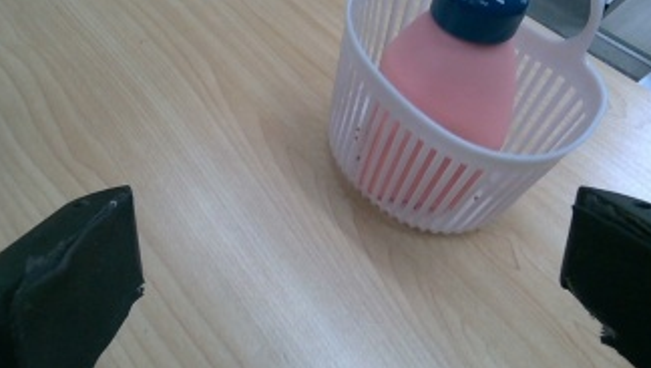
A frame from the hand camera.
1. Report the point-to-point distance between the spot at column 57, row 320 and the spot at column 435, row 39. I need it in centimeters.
around 17.2 cm
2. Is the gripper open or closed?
The gripper is open, with its two fingers wide apart.
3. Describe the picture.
A pale slatted plastic basket holding a pink bottle with a dark blue cap stands on a light wood-grain surface, with two black gripper fingers at the sides.
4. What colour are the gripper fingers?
The gripper fingers are black.
